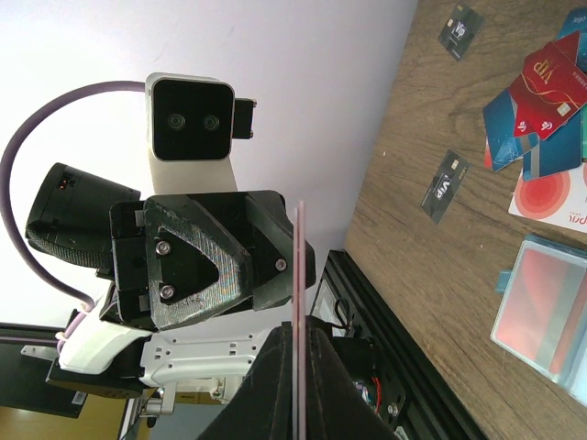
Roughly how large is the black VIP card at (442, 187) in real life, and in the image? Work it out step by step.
Real size ≈ 8.4 cm
Endpoints: (428, 214), (460, 156)
Apparent size = √((460 − 428)² + (214 − 156)²) = 66 px
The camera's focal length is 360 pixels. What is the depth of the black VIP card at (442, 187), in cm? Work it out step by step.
Depth = focal length × real size / apparent size = 360 × 8.4 / 66 = 45.8 cm
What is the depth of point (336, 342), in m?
0.523
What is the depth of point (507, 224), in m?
0.349
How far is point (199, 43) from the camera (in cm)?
62.8
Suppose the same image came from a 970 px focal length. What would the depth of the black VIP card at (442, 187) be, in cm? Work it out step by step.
Depth = focal length × real size / apparent size = 970 × 8.4 / 66 = 123.5 cm
